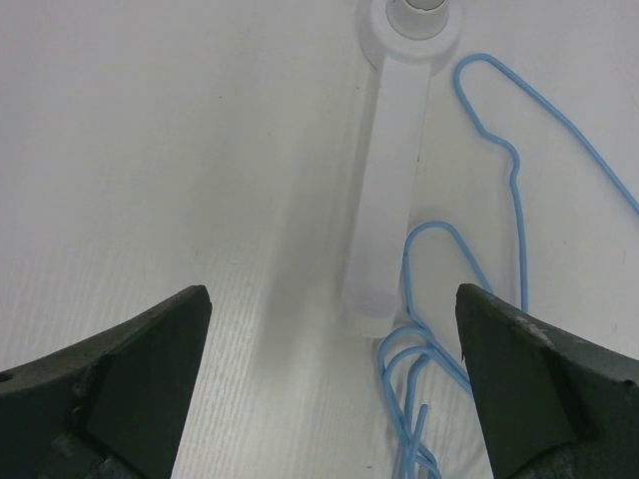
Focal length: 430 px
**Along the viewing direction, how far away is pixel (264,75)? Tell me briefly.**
Looks like 27.0 centimetres.

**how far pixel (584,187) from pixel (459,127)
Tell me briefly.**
I'd say 8.7 centimetres.

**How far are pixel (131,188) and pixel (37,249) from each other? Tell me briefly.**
Somewhere around 6.3 centimetres.

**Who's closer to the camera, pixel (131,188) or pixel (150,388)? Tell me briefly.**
It looks like pixel (150,388) is nearer.

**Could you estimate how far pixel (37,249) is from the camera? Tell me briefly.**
It's about 25.3 centimetres away.

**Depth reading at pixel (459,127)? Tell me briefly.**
Pixel (459,127) sits about 26.7 centimetres away.

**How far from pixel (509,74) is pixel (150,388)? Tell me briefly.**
Looks like 27.3 centimetres.

